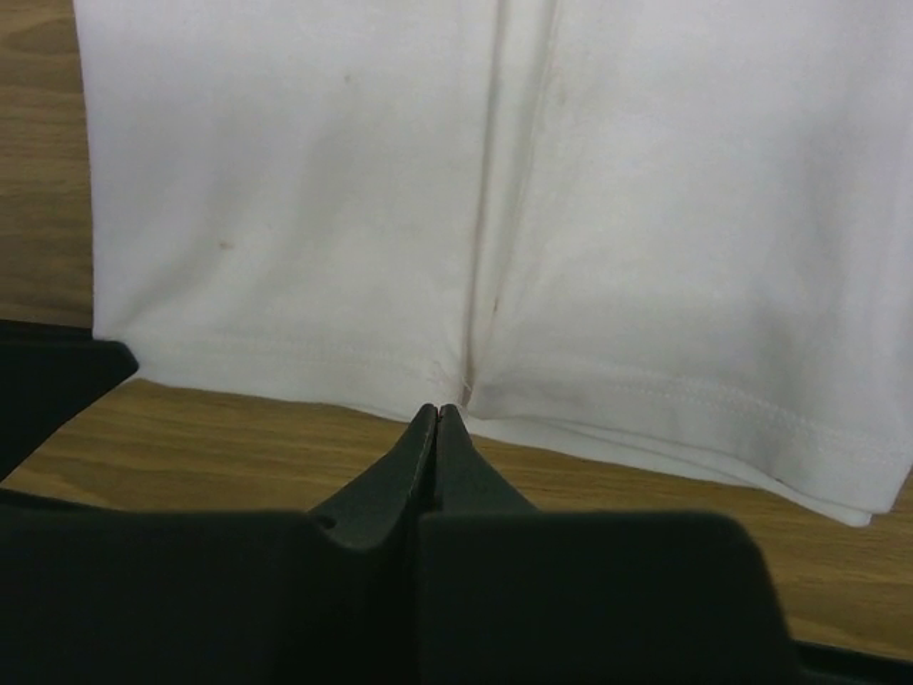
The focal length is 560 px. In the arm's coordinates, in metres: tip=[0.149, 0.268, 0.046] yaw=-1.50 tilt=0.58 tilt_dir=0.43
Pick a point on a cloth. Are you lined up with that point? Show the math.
Cloth: at (614, 227)
Spot straight below the gripper: (459, 382)
Gap right in the picture ≈ 0.042 m
Gap up in the picture ≈ 0.047 m
Picture right, in the arm's axes = (cos(yaw), sin(yaw)) = (cos(-1.50), sin(-1.50)) = (0.071, -0.997)
Picture up, in the arm's axes = (-sin(yaw), cos(yaw)) = (0.997, 0.071)
Move = gap right × picture right + gap up × picture up = 0.042 × (0.071, -0.997) + 0.047 × (0.997, 0.071) = (0.050, -0.039) m
Target = tip + move = (0.149, 0.268) + (0.050, -0.039) = (0.199, 0.229) m
Length of the move = √(0.050² + (-0.039)²) = 0.063 m
Lined up (within 0.02 m)? 0.063 ≥ 0.02, so no
